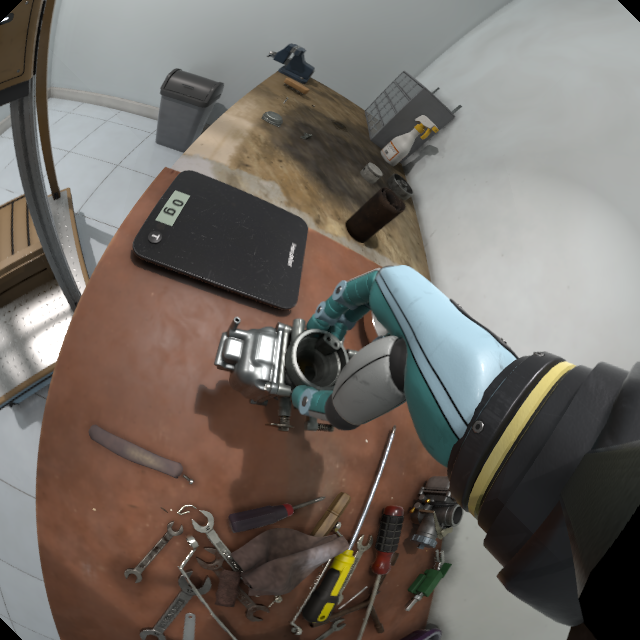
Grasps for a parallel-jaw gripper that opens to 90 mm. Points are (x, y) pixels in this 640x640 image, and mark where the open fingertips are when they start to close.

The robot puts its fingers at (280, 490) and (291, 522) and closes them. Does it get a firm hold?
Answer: Yes

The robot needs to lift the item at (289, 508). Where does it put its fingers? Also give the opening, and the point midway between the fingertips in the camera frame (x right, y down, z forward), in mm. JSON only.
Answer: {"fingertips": [[273, 493], [280, 523]], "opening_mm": 40, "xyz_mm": [-47, 207, 235]}

